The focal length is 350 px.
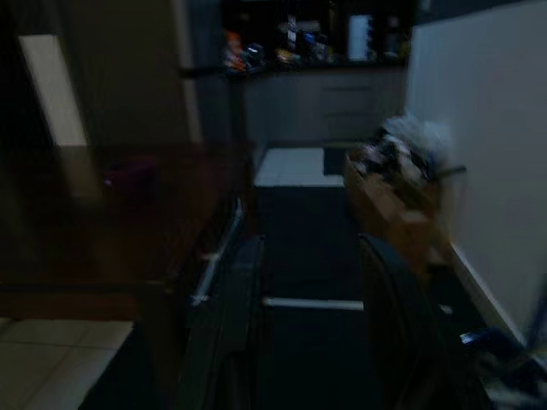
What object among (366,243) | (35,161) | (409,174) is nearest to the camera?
(366,243)

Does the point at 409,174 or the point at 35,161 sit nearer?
the point at 35,161

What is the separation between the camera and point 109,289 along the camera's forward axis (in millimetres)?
394

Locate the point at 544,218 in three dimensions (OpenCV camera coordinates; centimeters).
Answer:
(68.9, 3.9, 87.6)

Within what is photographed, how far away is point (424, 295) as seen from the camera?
8.2 cm

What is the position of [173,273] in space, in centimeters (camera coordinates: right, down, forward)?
(-11.6, 8.3, 40.5)

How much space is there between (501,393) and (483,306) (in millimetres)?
330

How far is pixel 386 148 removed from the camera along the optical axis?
1.548m

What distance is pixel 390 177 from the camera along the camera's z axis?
1506 millimetres

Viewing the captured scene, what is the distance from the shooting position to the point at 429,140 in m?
1.478

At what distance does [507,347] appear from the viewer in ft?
3.059

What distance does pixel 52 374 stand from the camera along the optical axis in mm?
1050

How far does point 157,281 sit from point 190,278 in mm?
72

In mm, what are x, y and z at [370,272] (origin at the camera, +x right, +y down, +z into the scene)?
(26, 19, 91)

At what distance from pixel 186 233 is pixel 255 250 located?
422 millimetres

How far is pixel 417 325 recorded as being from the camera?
0.075 meters

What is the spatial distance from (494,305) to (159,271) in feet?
3.659

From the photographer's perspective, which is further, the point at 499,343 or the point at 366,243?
the point at 499,343

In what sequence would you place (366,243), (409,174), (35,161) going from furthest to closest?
(409,174) → (35,161) → (366,243)

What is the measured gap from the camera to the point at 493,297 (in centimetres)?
111.9

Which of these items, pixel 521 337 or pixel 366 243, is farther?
pixel 521 337

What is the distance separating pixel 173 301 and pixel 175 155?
555 mm

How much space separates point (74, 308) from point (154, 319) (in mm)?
99
